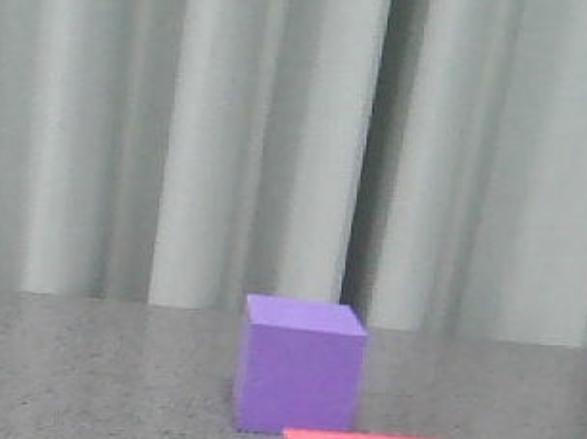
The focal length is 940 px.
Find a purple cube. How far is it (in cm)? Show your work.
Pixel: (304, 346)
Edge pixels: (241, 361), (359, 375)
Size in pixels = √((359 - 241)² + (375 - 361)²) = 119 px
Actual size ≈ 6.3 cm
Depth = focal length · actual size / size in pixels = 940 · 6.3 / 119 = 49.8 cm
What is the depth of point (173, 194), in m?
0.701
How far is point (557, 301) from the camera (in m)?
0.756
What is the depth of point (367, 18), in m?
0.677
